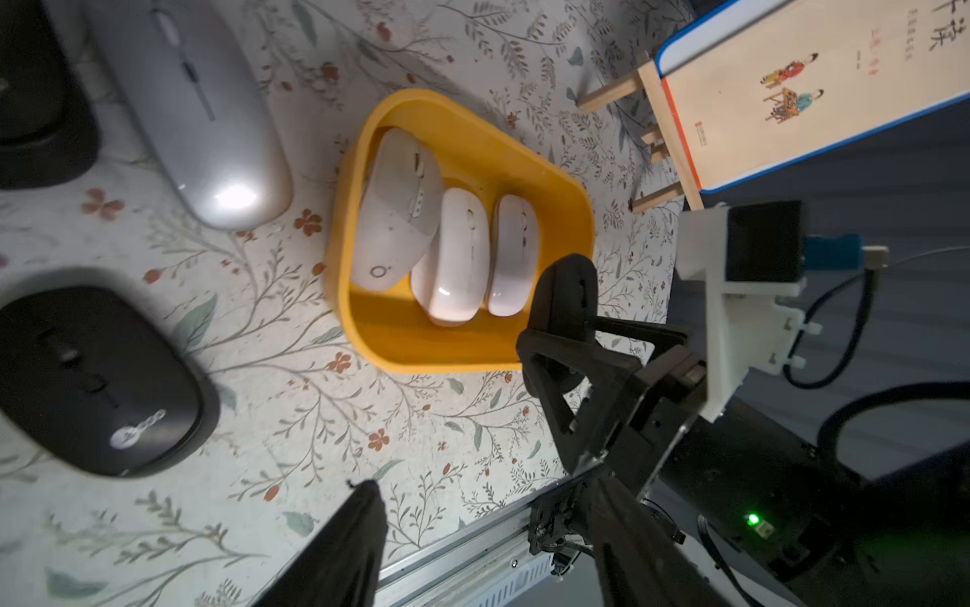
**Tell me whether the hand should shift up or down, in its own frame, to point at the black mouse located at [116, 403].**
Down.

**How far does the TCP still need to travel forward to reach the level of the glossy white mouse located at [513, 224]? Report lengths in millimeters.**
Approximately 249 mm.

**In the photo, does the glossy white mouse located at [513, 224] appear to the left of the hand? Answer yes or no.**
No.

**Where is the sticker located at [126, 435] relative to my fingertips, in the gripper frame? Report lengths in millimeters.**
Left by 166 mm, down by 35 mm and forward by 53 mm.

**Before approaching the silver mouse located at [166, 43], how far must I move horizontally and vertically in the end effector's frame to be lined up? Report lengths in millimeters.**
Left by 145 mm and up by 117 mm.

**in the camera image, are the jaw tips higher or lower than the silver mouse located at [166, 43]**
Lower.

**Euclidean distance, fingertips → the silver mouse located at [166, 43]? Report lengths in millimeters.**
Approximately 226 mm.

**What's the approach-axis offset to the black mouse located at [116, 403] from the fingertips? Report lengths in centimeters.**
Approximately 5.7 cm.

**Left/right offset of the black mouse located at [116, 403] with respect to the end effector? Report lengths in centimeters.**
Left by 16.8 cm.

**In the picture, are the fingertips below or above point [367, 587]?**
Above.

